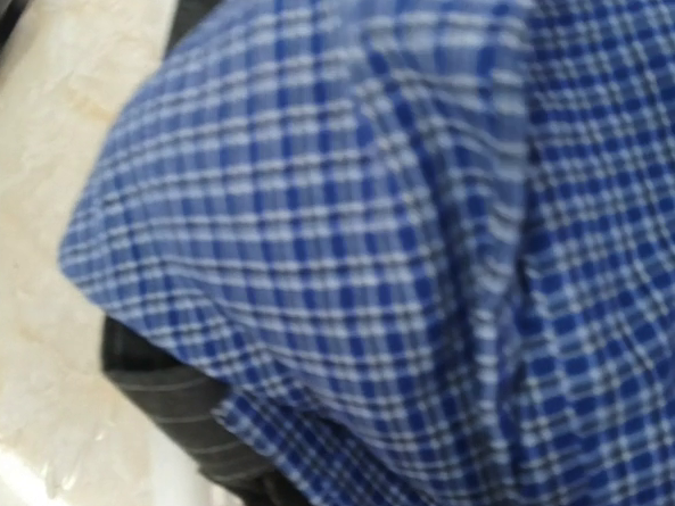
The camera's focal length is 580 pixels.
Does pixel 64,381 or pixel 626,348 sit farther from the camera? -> pixel 64,381
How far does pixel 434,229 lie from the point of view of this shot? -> 9.4 centimeters
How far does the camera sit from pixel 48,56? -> 34.3 centimeters
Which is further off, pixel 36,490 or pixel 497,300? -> pixel 36,490
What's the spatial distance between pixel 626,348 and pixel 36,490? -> 28.4 centimeters
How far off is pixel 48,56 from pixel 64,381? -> 21.1 centimeters
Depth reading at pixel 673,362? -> 10.0 centimeters
